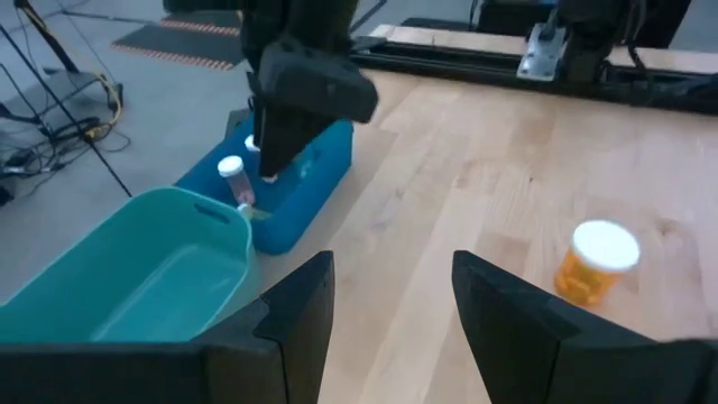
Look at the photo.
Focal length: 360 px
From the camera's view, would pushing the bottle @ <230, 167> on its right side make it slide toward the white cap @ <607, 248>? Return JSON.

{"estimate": "no"}

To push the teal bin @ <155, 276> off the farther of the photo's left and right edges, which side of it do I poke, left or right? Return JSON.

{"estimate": "left"}

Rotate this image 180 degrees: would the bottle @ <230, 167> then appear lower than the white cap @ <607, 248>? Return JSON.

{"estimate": "yes"}

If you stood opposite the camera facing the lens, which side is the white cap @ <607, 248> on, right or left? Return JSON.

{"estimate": "left"}

